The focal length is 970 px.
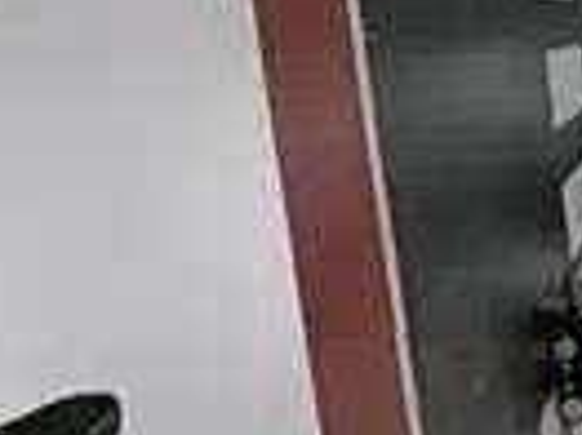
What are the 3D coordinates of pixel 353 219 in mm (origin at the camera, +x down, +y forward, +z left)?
(5, 3028, -202)

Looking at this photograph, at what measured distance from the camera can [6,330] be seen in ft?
1.278

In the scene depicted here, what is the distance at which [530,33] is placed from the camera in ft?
20.041

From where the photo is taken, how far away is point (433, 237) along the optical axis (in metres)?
3.787

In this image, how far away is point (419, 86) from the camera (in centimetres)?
383.5

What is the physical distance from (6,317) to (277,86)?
2.244 m

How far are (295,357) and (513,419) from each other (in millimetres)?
4350

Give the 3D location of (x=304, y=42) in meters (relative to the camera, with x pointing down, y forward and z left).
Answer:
(-0.503, 2.791, -0.046)

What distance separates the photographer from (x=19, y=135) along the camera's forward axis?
40.4cm

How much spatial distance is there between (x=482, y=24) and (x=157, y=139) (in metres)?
4.632

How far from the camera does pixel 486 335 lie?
14.470ft

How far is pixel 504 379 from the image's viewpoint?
4613 millimetres

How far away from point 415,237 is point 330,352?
909 millimetres

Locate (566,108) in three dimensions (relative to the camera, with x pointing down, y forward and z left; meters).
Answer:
(-0.823, 7.081, -2.088)

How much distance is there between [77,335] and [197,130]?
14.0 cm

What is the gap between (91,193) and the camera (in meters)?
0.441

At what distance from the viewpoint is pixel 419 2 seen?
3927 millimetres
